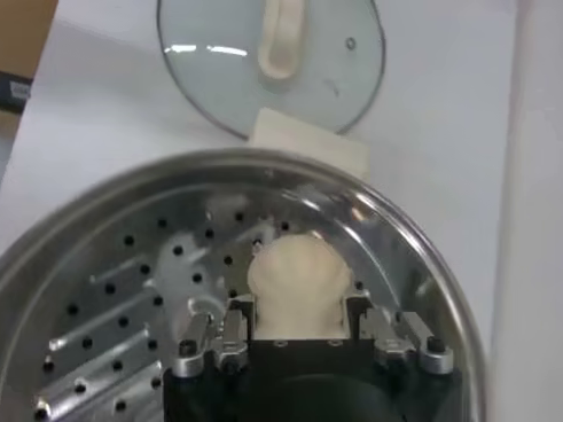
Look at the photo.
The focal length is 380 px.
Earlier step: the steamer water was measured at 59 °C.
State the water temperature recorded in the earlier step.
59 °C
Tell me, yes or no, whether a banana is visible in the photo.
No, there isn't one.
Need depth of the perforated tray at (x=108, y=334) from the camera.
About 0.243 m from the camera.
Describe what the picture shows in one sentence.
A black gripper holds a pale cream, ridged, bun-like object over a round perforated metal steamer tray, with a glass lid lying nearby on a white surface.
